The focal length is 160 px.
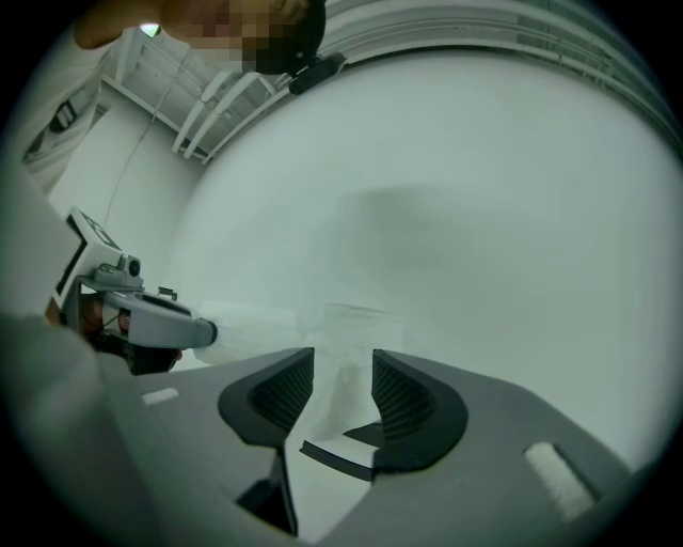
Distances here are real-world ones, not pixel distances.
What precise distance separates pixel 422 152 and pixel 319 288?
320 mm

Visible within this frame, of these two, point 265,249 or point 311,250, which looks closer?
point 311,250

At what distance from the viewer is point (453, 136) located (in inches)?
9.02

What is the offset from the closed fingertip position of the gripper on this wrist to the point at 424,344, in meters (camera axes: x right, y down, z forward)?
(0.108, 0.039, 0.073)

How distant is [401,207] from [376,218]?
45 mm

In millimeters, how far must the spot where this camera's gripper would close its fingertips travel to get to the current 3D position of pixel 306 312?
167

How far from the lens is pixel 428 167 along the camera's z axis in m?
0.236

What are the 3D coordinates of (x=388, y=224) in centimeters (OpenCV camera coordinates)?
(7.0, -7.2, 24.1)

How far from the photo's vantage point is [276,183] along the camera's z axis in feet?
1.401

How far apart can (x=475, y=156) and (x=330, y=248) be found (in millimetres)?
314

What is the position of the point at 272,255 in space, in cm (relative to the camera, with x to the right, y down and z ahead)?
(-15.8, -3.4, 34.0)

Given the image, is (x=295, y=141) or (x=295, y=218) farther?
(x=295, y=141)

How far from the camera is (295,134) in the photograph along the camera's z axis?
19.93 inches

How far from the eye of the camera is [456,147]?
0.221 meters

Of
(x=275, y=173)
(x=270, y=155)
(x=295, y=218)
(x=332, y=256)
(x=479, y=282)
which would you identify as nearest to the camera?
(x=479, y=282)

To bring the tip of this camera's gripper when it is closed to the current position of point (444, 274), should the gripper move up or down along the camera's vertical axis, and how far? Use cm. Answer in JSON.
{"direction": "up", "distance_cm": 4.9}

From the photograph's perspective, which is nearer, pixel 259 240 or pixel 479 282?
pixel 479 282

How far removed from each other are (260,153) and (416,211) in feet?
2.521

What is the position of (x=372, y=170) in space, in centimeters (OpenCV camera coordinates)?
(5.7, -19.8, 28.4)

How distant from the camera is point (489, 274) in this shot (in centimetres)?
16.4

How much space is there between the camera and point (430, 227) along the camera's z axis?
21.2cm

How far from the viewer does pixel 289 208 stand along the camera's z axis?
0.359 m

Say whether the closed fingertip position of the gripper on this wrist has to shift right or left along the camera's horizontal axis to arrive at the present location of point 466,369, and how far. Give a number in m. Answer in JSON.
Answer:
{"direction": "right", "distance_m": 0.156}

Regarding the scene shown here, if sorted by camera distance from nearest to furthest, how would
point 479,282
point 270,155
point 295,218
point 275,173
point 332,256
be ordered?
point 479,282
point 332,256
point 295,218
point 275,173
point 270,155

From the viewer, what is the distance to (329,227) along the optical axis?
0.951 feet

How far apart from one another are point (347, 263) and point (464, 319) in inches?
7.19

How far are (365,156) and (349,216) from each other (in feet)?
0.516
